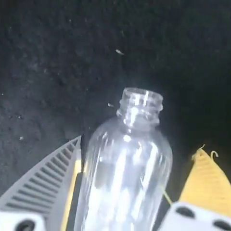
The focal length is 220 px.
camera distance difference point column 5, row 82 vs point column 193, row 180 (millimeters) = 35
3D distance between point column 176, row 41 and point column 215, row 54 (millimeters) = 22
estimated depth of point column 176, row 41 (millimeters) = 119
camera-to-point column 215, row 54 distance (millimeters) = 119
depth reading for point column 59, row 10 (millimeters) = 119
